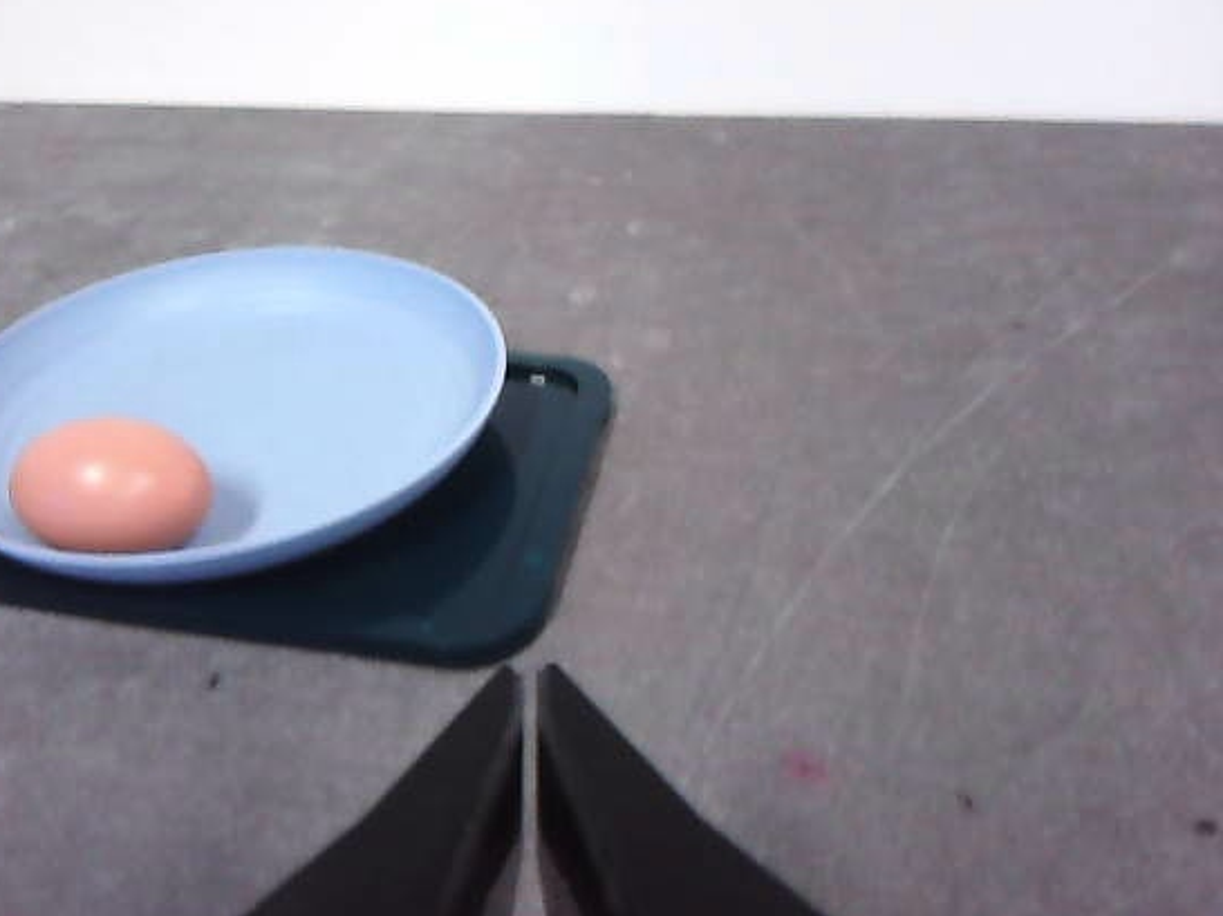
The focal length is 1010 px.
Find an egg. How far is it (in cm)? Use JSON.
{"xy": [99, 482], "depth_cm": 29.3}
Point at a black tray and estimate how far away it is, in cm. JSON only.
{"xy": [449, 587], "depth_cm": 30.4}
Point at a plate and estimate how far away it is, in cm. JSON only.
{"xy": [330, 377], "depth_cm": 39.9}
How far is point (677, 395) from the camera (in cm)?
39.8
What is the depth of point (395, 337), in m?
0.41
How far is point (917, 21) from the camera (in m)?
0.64
